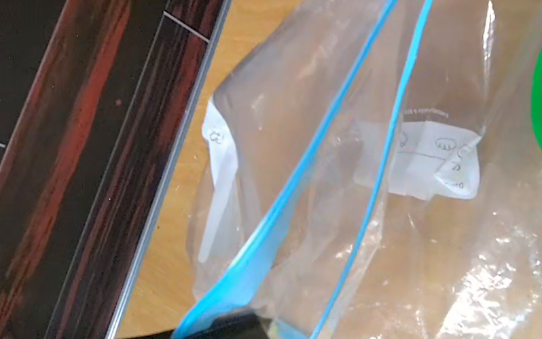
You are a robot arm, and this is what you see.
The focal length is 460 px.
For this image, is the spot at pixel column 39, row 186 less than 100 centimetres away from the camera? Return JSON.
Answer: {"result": true}
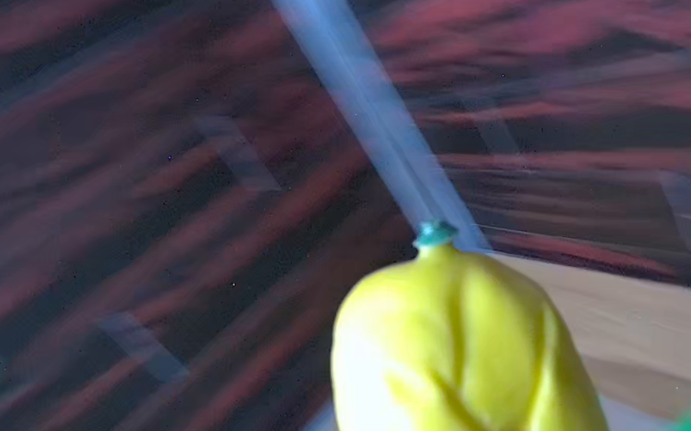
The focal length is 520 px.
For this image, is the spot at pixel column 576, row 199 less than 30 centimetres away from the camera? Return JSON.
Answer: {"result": false}
